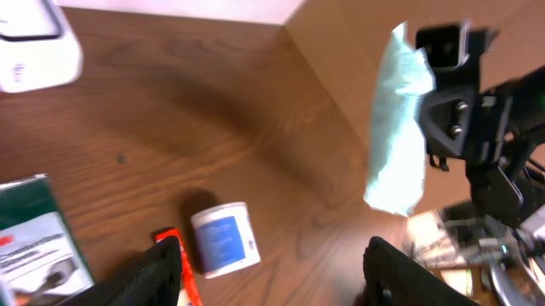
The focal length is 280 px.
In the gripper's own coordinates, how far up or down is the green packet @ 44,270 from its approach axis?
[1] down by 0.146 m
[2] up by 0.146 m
1
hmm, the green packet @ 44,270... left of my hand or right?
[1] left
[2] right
1
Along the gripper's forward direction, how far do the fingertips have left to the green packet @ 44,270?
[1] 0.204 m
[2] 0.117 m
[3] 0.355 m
2
